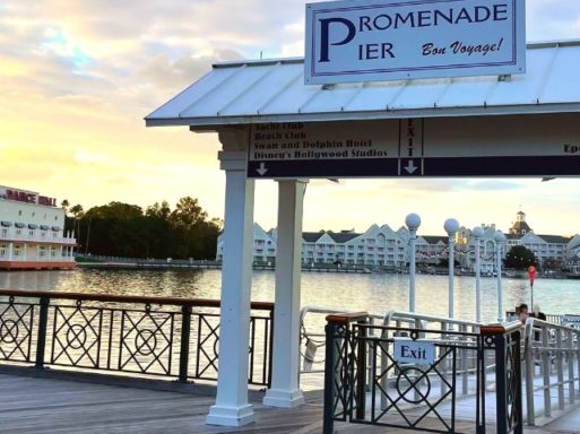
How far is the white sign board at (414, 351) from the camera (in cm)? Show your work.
Endpoints: (392, 352), (436, 355)
Real size ≈ 39.5 cm
Apparent size = √((436 - 392)² + (355 - 352)²) = 44 px
Focal length ≈ 710 px
Depth = focal length · real size / apparent size = 710 · 39.5 / 44 = 637.4 cm
